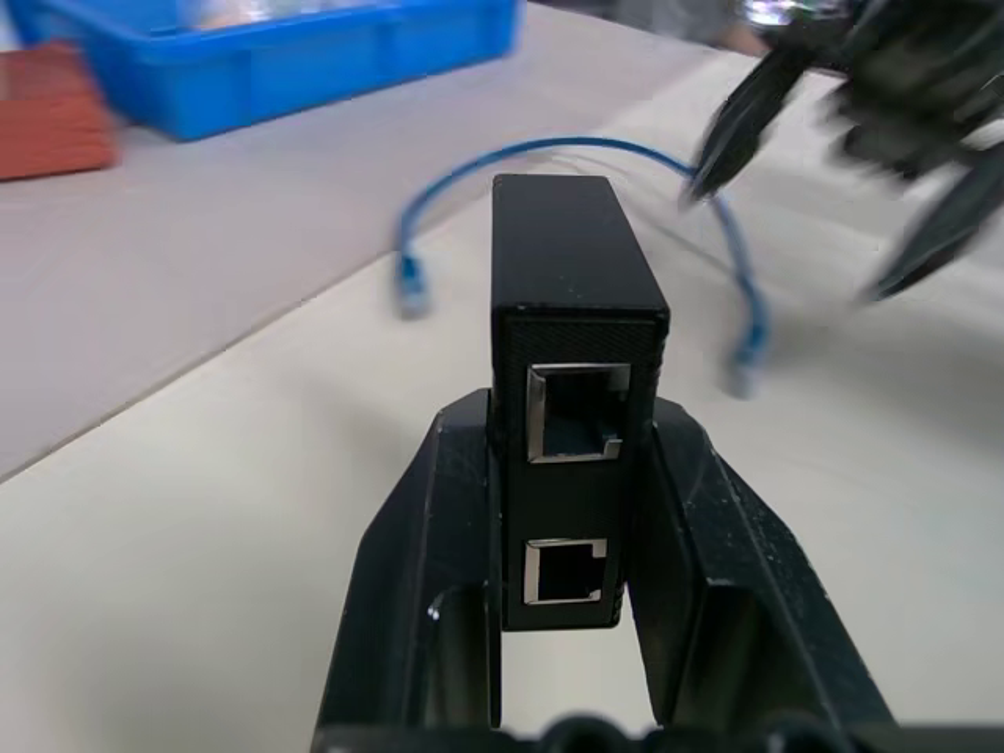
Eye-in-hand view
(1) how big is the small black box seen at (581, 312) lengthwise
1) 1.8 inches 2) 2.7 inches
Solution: 2
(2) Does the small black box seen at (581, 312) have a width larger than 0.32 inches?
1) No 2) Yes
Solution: 2
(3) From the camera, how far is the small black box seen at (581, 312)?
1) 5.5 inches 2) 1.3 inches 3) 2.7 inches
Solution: 3
